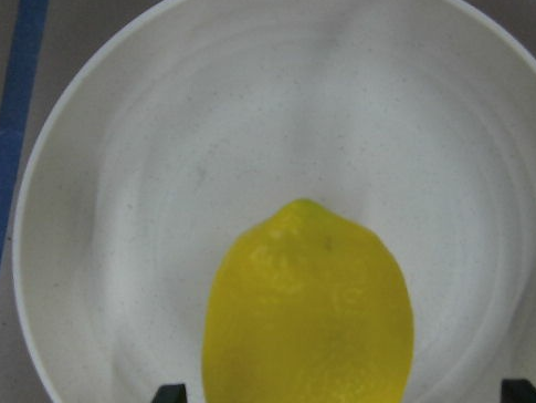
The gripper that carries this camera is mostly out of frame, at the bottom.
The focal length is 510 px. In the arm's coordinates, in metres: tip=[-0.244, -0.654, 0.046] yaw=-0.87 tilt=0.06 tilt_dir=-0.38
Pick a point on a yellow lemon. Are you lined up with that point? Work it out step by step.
Yellow lemon: at (308, 343)
Where the gripper would land: (340, 393)
Offset right in the image ≈ -0.011 m
Offset up in the image ≈ 0.024 m
Image right, in the arm's axes = (cos(yaw), sin(yaw)) = (cos(-0.87), sin(-0.87)) = (0.645, -0.764)
Image up, in the arm's axes = (-sin(yaw), cos(yaw)) = (0.764, 0.645)
Move = offset right × image right + offset up × image up = -0.011 × (0.645, -0.764) + 0.024 × (0.764, 0.645) = (0.011, 0.024) m
Goal = tip + move = (-0.244, -0.654) + (0.011, 0.024) = (-0.233, -0.630) m
Distance to move = √(0.011² + 0.024²) = 0.026 m
Lined up (within 0.02 m)? 0.026 ≥ 0.02, so no
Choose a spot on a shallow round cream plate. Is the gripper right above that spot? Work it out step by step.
Shallow round cream plate: at (348, 86)
Where the gripper would land: (340, 393)
Offset right in the image ≈ 0.009 m
Offset up in the image ≈ 0.099 m
Image right, in the arm's axes = (cos(yaw), sin(yaw)) = (cos(-0.87), sin(-0.87)) = (0.645, -0.764)
Image up, in the arm's axes = (-sin(yaw), cos(yaw)) = (0.764, 0.645)
Move = offset right × image right + offset up × image up = 0.009 × (0.645, -0.764) + 0.099 × (0.764, 0.645) = (0.081, 0.057) m
Goal = tip + move = (-0.244, -0.654) + (0.081, 0.057) = (-0.163, -0.597) m
Distance to move = √(0.081² + 0.057²) = 0.099 m
Lined up (within 0.02 m)? 0.099 ≥ 0.02, so no
